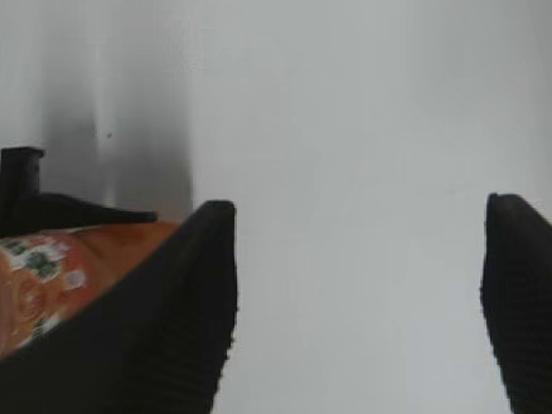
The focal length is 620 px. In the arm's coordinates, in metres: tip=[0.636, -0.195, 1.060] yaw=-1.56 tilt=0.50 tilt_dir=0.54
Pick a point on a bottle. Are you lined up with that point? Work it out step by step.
Bottle: pixel (24, 283)
Going straight down, the gripper lands at: (473, 159)
Gap right in the picture: about -0.186 m
Gap up in the picture: about -0.047 m
Picture right, in the arm's axes = (cos(yaw), sin(yaw)) = (cos(-1.56), sin(-1.56)) = (0.011, -1.000)
Picture up, in the arm's axes = (-sin(yaw), cos(yaw)) = (1.000, 0.011)
Move = gap right * picture right + gap up * picture up = -0.186 * (0.011, -1.000) + (-0.047) * (1.000, 0.011) = (-0.049, 0.185) m
Target = tip + move = (0.636, -0.195) + (-0.049, 0.185) = (0.587, -0.010) m
Distance to move = sqrt((-0.049)^2 + 0.185^2) = 0.191 m
Lined up (within 0.02 m)? 0.191 >= 0.02, so no
